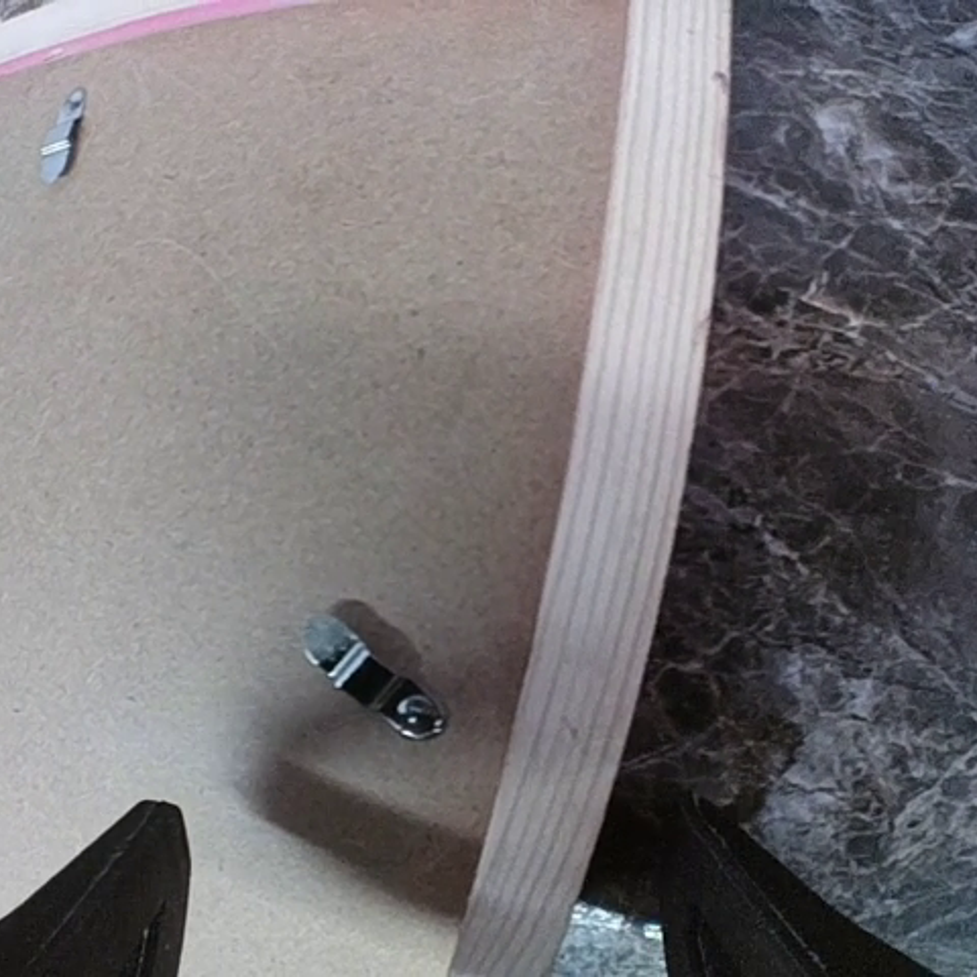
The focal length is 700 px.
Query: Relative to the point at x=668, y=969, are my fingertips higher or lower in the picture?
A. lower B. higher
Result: B
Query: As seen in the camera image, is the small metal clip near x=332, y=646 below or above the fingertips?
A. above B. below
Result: A
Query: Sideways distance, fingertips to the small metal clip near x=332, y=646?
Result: left by 0.6 in
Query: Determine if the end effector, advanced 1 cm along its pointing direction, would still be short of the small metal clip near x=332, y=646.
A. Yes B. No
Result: A
